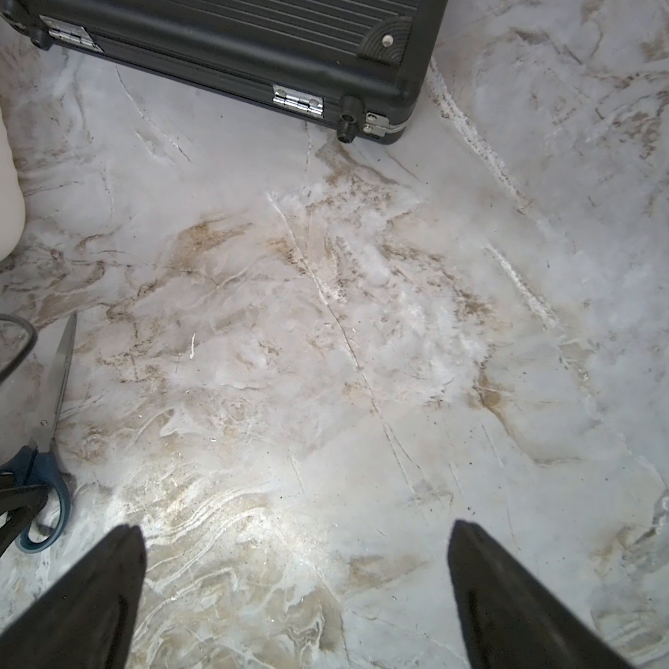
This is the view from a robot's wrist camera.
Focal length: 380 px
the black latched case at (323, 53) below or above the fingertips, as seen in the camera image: Above.
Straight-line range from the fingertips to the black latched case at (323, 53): 22.5 cm.
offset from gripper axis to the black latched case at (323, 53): 1.2 cm to the right, 11.9 cm up.
